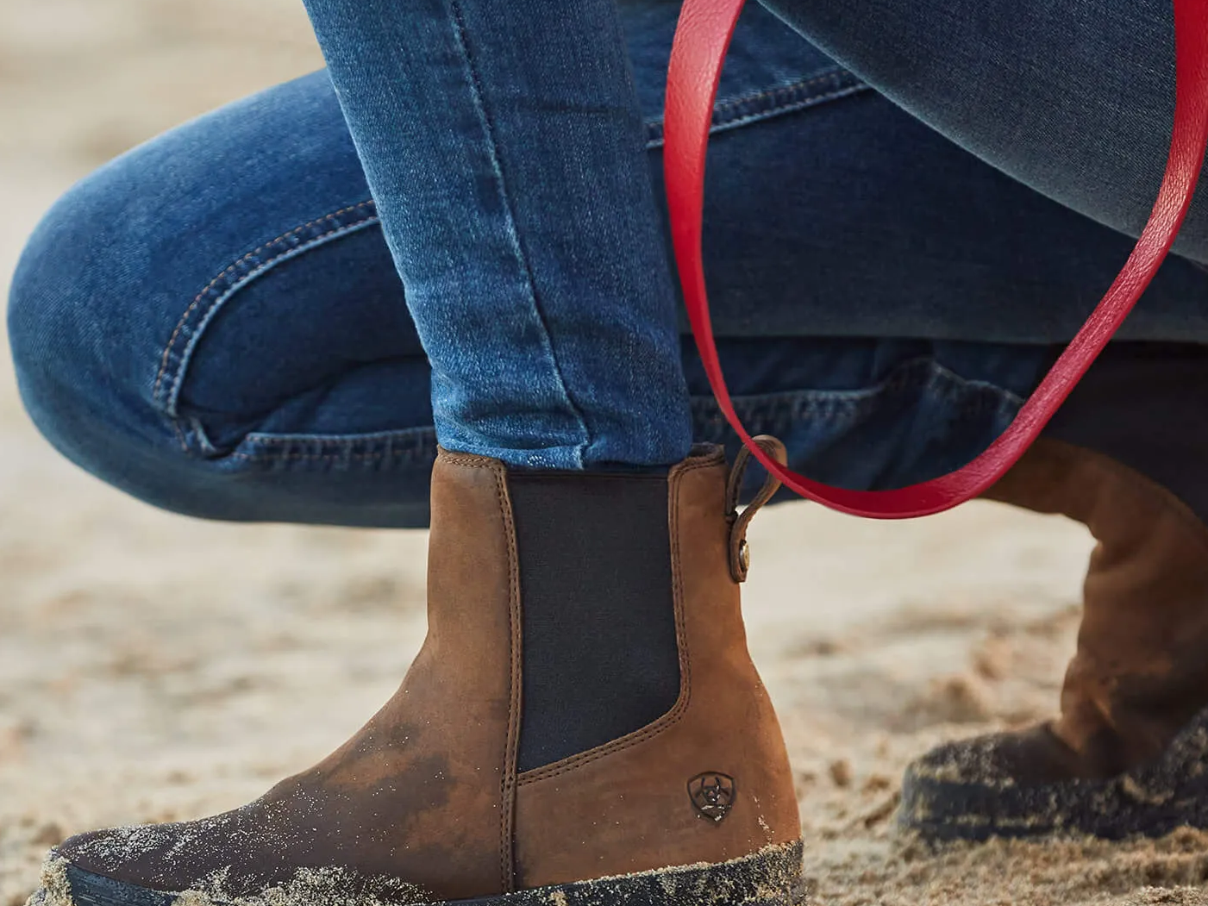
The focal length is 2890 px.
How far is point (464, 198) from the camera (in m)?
1.05
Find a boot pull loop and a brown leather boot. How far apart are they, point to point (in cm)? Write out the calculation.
Boot pull loop: pixel (754, 506), depth ≈ 109.8 cm
Brown leather boot: pixel (485, 782), depth ≈ 106.5 cm
Offset in the image plane ≈ 14.2 cm
Depth offset = 109.8 − 106.5 = 3.3 cm
Total distance = √(offset in the image plane² + depth offset²) = √(14.2² + 3.3²) = 14.6 cm
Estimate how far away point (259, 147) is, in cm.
126.3
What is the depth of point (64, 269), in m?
1.26
